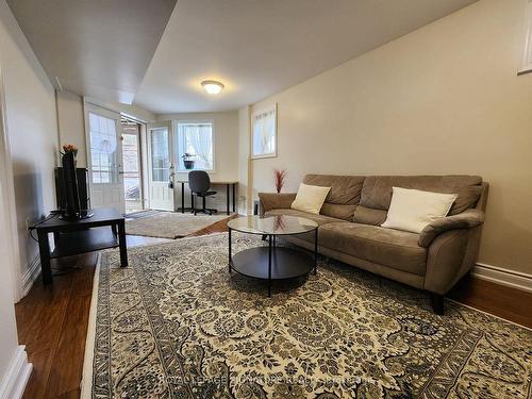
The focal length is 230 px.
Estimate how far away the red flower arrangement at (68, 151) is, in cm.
211.9
